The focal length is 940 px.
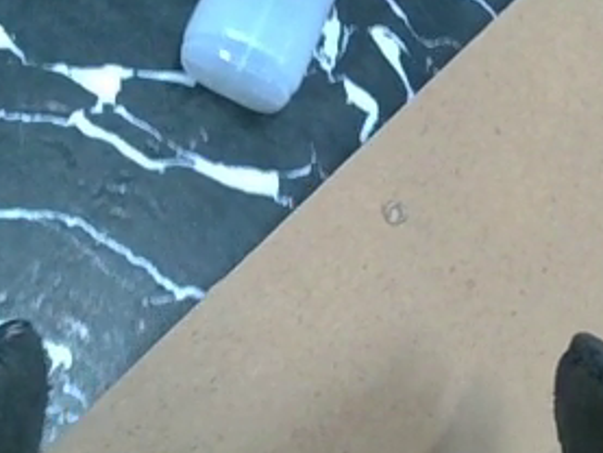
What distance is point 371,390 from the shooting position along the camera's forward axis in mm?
169

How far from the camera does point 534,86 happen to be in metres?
0.207

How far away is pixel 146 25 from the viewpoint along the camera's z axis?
0.595 feet

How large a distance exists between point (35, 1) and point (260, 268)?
0.212ft

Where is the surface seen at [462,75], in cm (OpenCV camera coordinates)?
(3.5, -3.2, 20.1)

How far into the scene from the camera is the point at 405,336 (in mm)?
175

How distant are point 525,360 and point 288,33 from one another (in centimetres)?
7.7

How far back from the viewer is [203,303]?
0.539 ft

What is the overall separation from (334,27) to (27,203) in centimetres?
7.4

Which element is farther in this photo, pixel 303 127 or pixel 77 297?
pixel 303 127

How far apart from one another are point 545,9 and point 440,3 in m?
0.026

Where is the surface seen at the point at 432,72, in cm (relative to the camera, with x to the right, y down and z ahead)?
(2.8, -3.3, 20.1)

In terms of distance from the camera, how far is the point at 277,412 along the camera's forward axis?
0.162 meters

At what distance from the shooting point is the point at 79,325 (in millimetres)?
157

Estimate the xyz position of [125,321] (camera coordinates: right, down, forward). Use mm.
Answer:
(-30, 16, 160)

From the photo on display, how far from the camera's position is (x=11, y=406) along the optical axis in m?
0.132

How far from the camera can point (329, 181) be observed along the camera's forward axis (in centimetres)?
18.1

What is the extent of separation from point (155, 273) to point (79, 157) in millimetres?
25

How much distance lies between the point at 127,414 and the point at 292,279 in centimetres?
3.8
